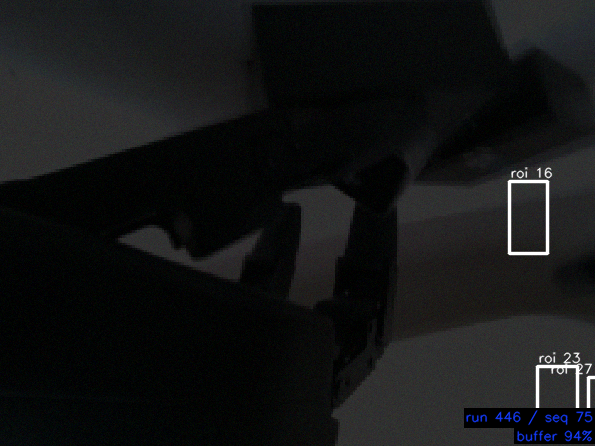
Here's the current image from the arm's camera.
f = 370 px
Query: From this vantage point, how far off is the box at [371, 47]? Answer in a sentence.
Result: Its depth is about 12.0 cm.
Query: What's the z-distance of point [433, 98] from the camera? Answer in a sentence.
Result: That's 12.3 cm.
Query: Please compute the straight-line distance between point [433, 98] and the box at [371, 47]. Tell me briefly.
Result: About 2.7 cm.
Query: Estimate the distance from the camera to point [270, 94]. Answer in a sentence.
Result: I'd say 10.9 cm.
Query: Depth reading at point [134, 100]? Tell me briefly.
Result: Estimated at 15.4 cm.
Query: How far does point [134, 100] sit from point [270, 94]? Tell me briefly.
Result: Roughly 7.7 cm.
